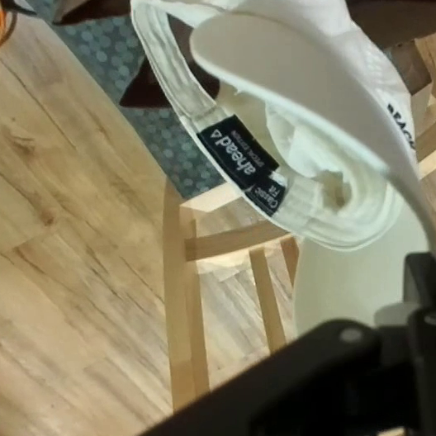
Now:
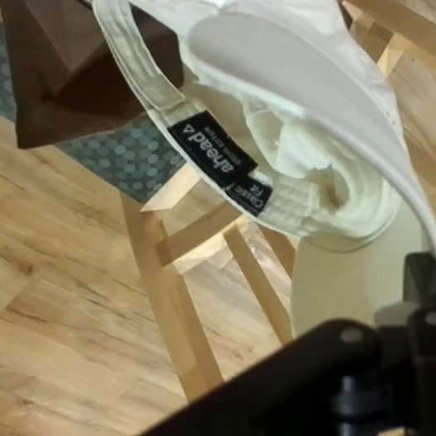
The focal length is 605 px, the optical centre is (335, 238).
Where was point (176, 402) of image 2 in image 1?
[131, 391]
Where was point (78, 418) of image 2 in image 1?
[36, 374]
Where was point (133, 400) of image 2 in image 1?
[93, 377]
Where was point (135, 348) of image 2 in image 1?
[115, 327]
